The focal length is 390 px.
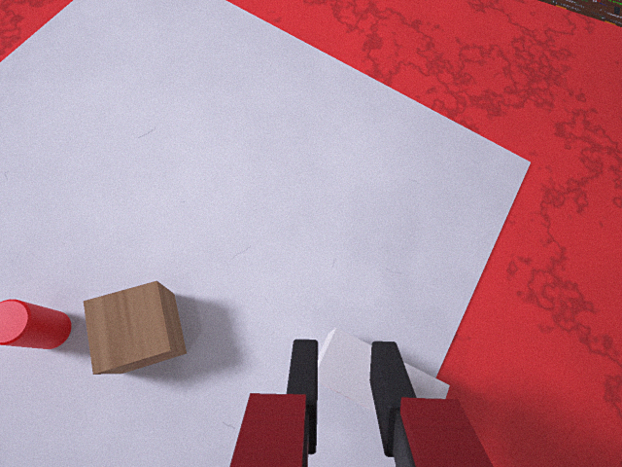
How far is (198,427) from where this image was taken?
19.3 cm

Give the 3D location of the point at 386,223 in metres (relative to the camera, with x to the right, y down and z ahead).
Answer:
(0.046, -0.006, 0.238)

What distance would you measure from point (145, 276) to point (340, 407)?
0.127 m

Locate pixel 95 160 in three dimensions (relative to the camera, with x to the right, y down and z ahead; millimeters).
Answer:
(-131, -45, 236)

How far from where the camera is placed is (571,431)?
0.208 metres

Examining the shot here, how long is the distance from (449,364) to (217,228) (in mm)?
152

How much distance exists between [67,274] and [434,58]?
28.1 cm

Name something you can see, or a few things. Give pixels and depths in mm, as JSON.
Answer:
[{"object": "cylinder", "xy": [32, 325], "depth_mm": 171}, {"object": "block", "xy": [133, 329], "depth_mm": 174}]

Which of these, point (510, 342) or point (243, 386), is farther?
point (510, 342)

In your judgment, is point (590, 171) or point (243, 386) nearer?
point (243, 386)

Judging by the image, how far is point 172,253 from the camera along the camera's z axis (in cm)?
22.1

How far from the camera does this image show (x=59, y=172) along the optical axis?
232 millimetres

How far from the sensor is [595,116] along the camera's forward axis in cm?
28.1

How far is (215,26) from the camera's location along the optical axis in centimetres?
27.8

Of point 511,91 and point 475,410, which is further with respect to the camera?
point 511,91

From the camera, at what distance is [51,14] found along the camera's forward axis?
0.272 metres

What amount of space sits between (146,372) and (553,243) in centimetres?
25.0

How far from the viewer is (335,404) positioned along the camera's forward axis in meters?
0.202
